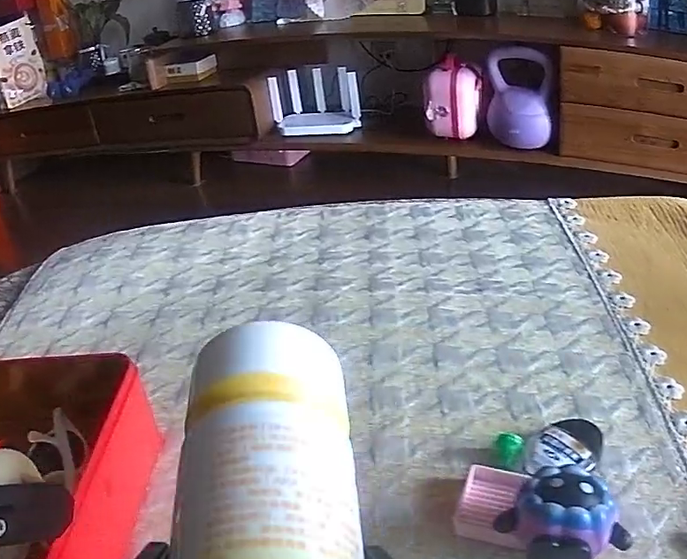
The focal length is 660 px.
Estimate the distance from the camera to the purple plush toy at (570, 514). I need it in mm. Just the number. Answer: 267
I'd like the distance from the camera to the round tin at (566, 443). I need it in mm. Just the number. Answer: 343
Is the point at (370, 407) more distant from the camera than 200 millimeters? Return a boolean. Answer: true
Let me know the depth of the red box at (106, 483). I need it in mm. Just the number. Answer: 305
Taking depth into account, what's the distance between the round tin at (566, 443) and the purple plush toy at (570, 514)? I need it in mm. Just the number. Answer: 81
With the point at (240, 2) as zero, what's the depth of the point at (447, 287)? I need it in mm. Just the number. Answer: -1445
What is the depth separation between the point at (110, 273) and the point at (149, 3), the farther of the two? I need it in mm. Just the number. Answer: 1509
